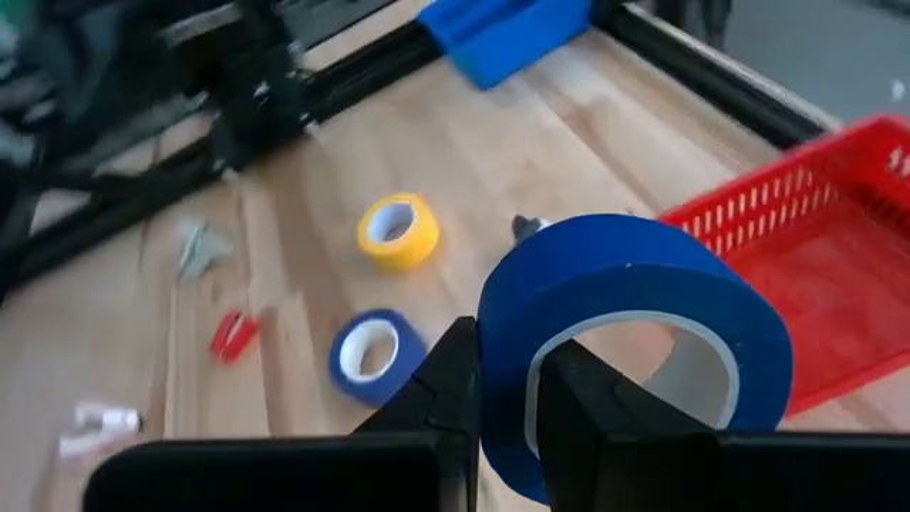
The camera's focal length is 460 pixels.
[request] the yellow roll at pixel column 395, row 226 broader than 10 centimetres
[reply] No.
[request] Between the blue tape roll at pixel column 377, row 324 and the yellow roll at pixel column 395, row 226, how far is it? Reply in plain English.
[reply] distance from the yellow roll at pixel column 395, row 226 to the blue tape roll at pixel column 377, row 324 is roughly 10 centimetres
